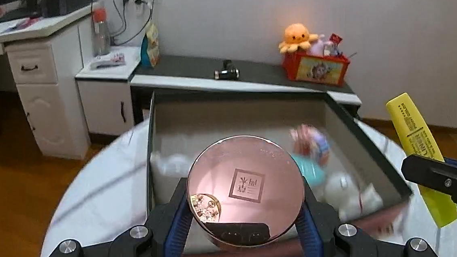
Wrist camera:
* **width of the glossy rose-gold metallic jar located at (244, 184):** 1.7 inches
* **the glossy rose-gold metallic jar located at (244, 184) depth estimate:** 3.6 inches
